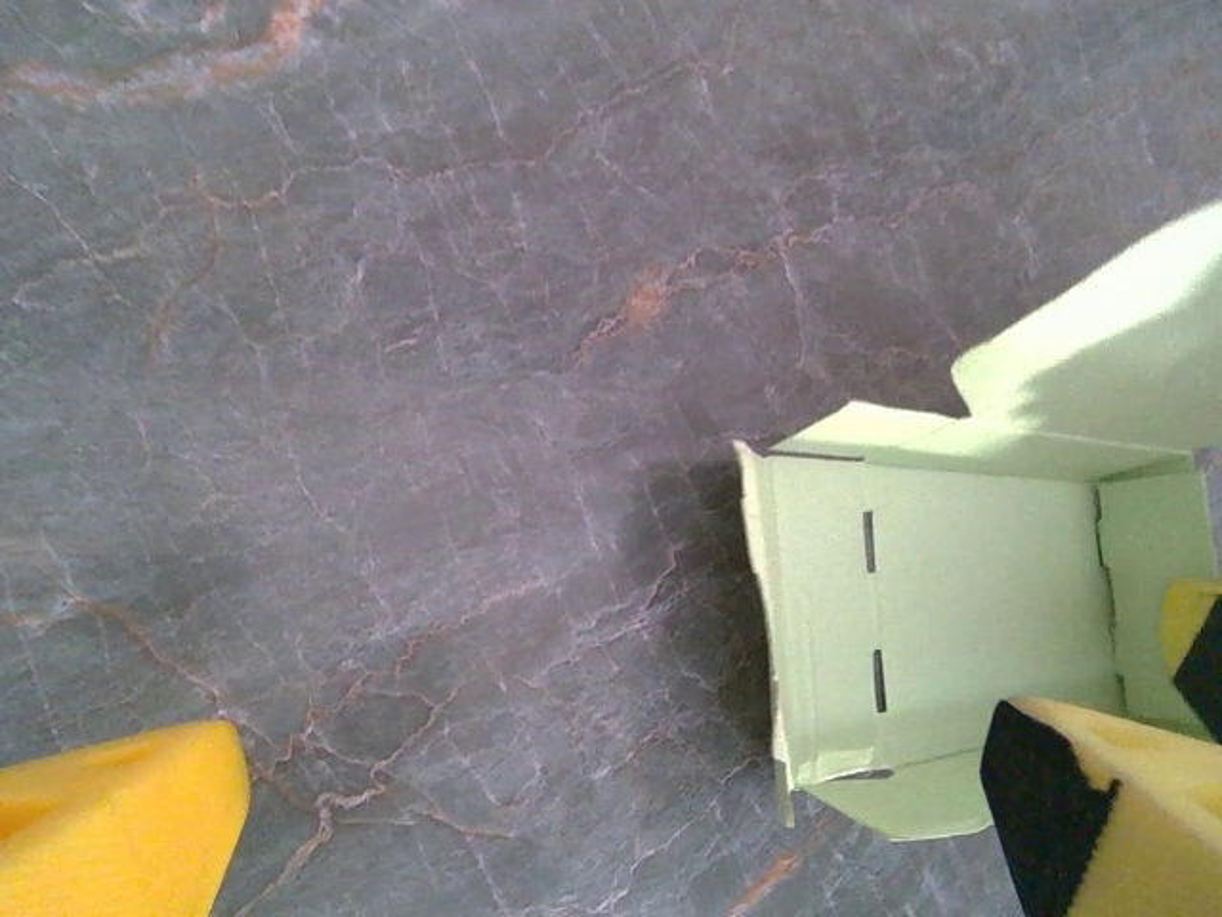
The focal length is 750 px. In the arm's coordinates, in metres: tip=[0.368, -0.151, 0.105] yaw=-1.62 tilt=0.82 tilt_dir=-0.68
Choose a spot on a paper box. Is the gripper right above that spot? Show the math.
Paper box: at (951, 564)
Where the gripper would land: (401, 679)
Gap right in the picture ≈ 0.197 m
Gap up in the picture ≈ 0.028 m
Picture right, in the arm's axes = (cos(yaw), sin(yaw)) = (cos(-1.62), sin(-1.62)) = (-0.049, -0.999)
Picture up, in the arm's axes = (-sin(yaw), cos(yaw)) = (0.999, -0.049)
Move = gap right × picture right + gap up × picture up = 0.197 × (-0.049, -0.999) + 0.028 × (0.999, -0.049) = (0.018, -0.198) m
Goal = tip + move = (0.368, -0.151) + (0.018, -0.198) = (0.386, -0.349) m
Length of the move = √(0.018² + (-0.198)²) = 0.199 m
Lined up (within 0.02 m)? 0.199 ≥ 0.02, so no
